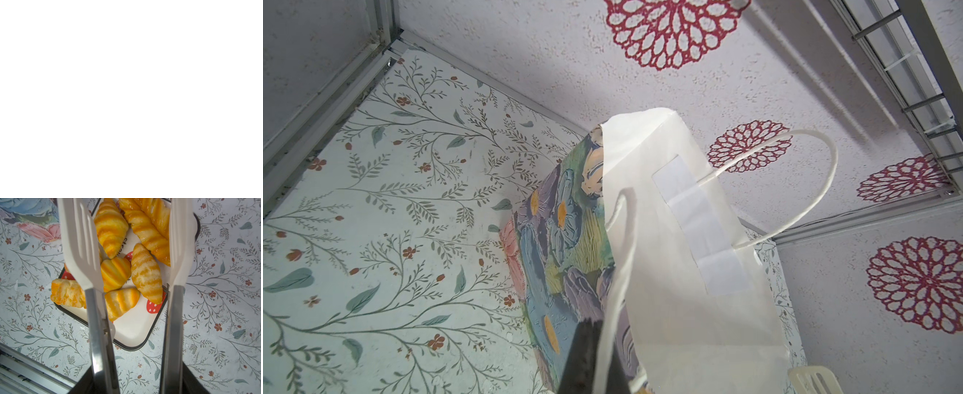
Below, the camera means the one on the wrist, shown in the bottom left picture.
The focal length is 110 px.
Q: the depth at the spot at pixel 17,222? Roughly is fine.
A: approximately 24 centimeters
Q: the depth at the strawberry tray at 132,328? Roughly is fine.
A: approximately 28 centimeters
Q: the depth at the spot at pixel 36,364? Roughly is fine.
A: approximately 31 centimeters
